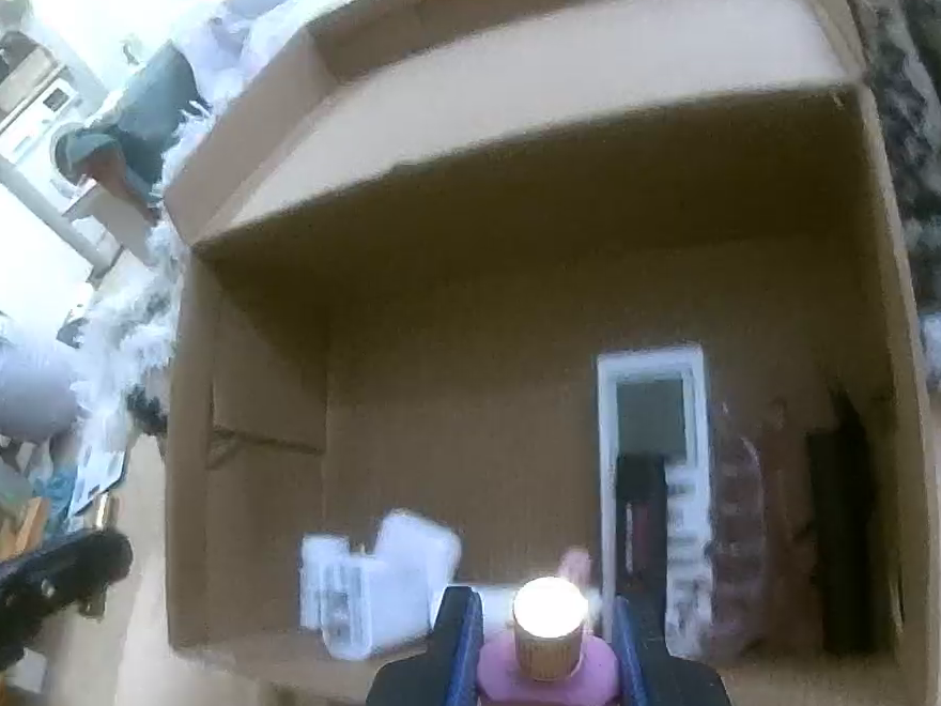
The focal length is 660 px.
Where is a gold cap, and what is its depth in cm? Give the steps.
Location: (551, 611)
Edge pixels: (512, 628), (586, 628)
Size in pixels = 586 - 512 = 74 px
Real size ≈ 1.1 cm
Depth = focal length * real size / size in pixels = 660 * 1.1 / 74 = 9.8 cm
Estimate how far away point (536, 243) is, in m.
0.28
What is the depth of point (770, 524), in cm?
23.6
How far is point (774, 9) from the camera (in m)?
0.21
